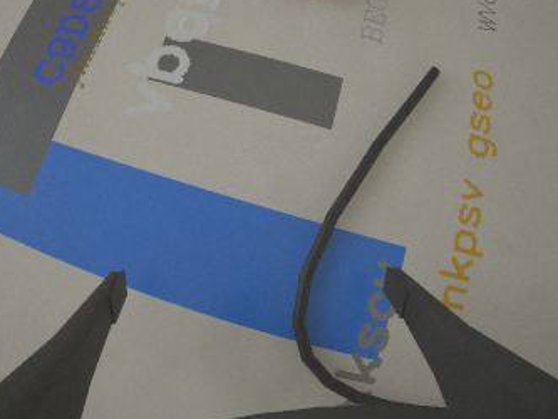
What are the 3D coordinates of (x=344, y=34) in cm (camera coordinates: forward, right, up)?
(19.0, 3.3, 8.2)

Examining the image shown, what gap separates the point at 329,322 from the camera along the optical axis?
0.545 ft

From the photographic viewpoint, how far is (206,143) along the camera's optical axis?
0.575 feet

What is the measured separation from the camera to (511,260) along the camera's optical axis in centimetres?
17.7

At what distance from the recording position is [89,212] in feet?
0.544

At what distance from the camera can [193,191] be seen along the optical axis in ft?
0.561

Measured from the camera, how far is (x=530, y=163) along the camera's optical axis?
186 mm

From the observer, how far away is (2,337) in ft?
0.500

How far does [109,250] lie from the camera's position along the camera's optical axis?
164 mm

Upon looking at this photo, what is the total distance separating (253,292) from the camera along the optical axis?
166 mm

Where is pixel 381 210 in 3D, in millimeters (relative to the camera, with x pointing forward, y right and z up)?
(176, 43, -1)
